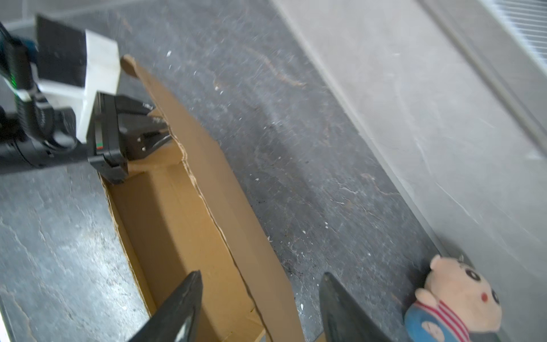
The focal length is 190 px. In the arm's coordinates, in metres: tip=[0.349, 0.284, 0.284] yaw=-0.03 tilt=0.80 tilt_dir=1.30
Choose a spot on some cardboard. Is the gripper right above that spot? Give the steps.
Cardboard: pixel (183, 215)
Spot straight below the gripper: (223, 248)
Offset right in the picture ≈ -0.074 m
Offset up in the picture ≈ 0.054 m
Picture right, in the arm's axes = (cos(yaw), sin(yaw)) = (cos(-0.03), sin(-0.03)) = (1.000, -0.030)
Picture up, in the arm's axes = (-sin(yaw), cos(yaw)) = (0.030, 1.000)
Move = offset right * picture right + offset up * picture up = -0.074 * (1.000, -0.030) + 0.054 * (0.030, 1.000) = (-0.072, 0.056) m
New position = tip + move = (0.349, 0.284) + (-0.072, 0.056) = (0.277, 0.340) m
Length of the move = sqrt((-0.072)^2 + 0.056^2) = 0.091 m
Lined up (within 0.02 m)? 0.091 >= 0.02, so no
